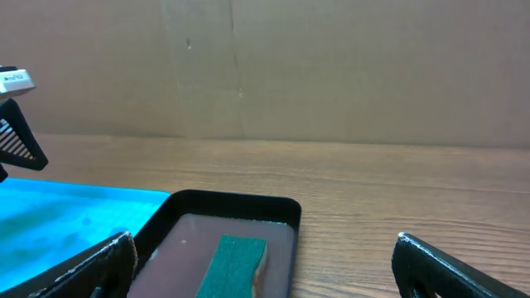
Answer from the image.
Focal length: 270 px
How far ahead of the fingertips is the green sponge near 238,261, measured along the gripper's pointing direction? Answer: It's 0.133 m.
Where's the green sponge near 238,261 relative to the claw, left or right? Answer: From what I can see, left.
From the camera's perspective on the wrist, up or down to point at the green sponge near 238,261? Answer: That's a move down.
